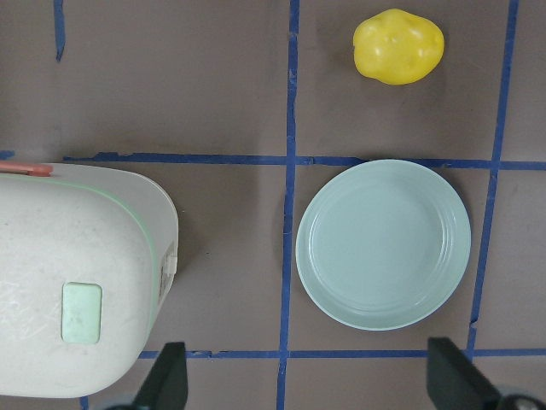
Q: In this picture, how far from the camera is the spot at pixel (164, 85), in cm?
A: 42 centimeters
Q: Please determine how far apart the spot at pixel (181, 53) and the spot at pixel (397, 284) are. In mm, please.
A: 357 millimeters
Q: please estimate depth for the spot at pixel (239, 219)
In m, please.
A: 0.45 meters
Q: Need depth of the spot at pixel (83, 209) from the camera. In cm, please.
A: 27 centimeters
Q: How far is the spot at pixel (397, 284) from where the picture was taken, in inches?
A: 18 inches
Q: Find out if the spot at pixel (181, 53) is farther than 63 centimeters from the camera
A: No
